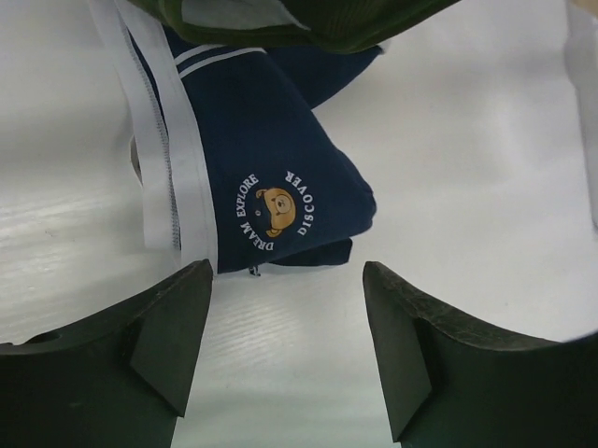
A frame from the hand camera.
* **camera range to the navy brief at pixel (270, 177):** 176 mm
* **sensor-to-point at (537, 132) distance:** 336 mm
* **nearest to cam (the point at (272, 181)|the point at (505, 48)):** the point at (272, 181)
